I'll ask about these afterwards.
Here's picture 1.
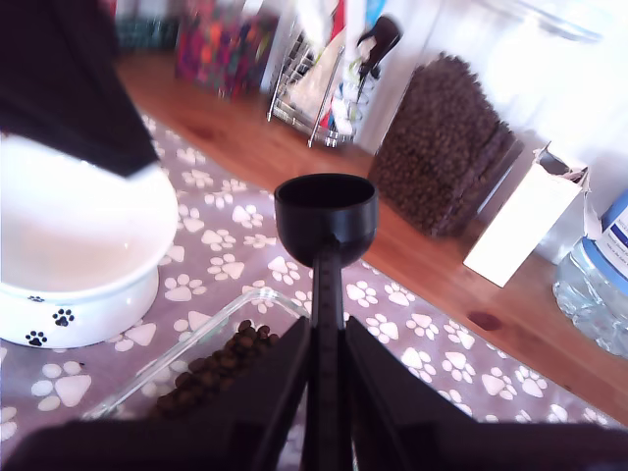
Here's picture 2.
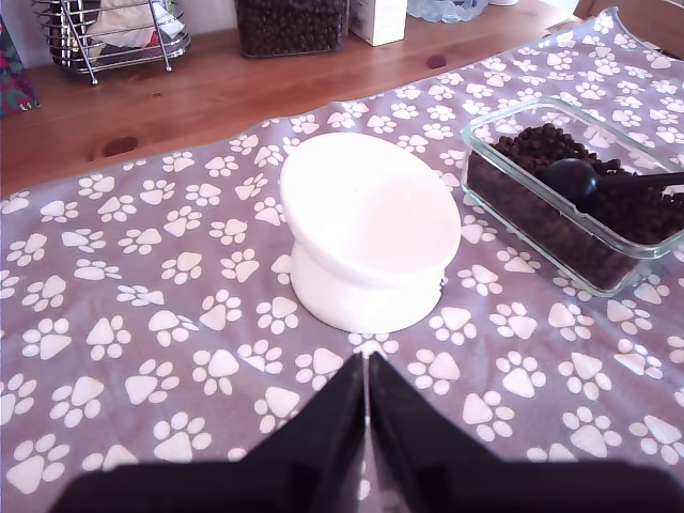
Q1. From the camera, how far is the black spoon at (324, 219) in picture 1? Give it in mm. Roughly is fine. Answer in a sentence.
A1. The distance from the camera to the black spoon at (324, 219) in picture 1 comes out to 172 millimeters.

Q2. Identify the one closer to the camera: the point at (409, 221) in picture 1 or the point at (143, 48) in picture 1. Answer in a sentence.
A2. Looking at the point at (409, 221) in picture 1 and the point at (143, 48) in picture 1, what sits nearer the lens is the point at (409, 221) in picture 1.

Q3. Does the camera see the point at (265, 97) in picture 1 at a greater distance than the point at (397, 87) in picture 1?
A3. Yep.

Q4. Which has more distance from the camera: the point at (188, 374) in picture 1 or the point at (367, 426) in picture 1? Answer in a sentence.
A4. Seen from the camera, of the point at (367, 426) in picture 1 and the point at (188, 374) in picture 1 the further one is the point at (188, 374) in picture 1.

